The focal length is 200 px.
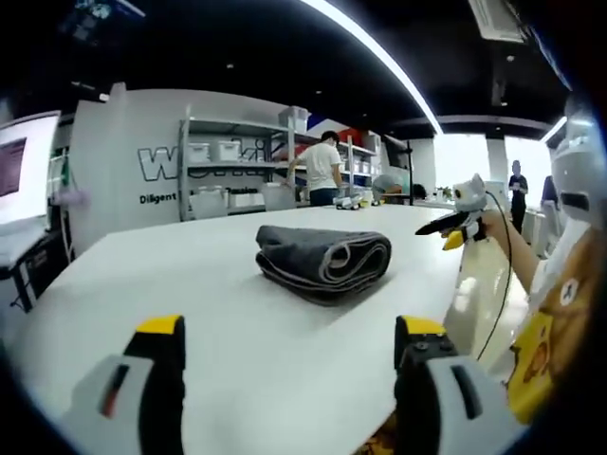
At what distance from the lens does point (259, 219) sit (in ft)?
3.471

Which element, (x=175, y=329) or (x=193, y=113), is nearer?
(x=175, y=329)

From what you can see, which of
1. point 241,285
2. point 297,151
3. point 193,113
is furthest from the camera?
point 297,151

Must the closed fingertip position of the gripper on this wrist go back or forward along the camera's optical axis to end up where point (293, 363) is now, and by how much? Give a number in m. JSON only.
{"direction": "forward", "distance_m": 0.024}

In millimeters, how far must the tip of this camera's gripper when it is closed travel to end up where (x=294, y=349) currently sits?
80

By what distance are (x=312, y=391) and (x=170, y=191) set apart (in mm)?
2818

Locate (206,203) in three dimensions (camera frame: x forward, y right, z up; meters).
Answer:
(1.591, -0.789, 0.207)

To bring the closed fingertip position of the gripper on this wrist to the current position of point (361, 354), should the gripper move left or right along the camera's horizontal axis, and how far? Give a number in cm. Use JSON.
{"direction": "right", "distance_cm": 6.3}

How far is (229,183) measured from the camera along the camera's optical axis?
2.842 meters

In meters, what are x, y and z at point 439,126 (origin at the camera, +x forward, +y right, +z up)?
(3.741, 3.744, 2.651)

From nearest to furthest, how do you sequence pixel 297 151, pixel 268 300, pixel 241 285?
1. pixel 268 300
2. pixel 241 285
3. pixel 297 151

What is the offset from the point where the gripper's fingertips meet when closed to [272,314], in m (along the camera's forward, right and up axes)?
(0.105, -0.028, -0.057)

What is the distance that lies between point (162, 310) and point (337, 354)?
231mm

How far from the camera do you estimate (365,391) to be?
0.359ft

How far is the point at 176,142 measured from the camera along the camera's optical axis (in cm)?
219.7

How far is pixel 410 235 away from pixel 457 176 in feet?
18.563

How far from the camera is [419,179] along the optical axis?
5.119 m

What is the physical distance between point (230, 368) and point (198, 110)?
10.434ft

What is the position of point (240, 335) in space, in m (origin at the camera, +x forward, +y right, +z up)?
(0.187, -0.062, -0.117)

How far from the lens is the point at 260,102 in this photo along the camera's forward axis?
298.2 centimetres

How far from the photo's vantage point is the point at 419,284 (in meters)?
0.270

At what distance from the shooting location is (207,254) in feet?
1.524

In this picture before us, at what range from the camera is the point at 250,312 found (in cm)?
23.1

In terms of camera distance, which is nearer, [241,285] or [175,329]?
[175,329]

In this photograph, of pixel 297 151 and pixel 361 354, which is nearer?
pixel 361 354

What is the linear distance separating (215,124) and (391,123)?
15.277ft

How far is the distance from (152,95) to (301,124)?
2.375 m
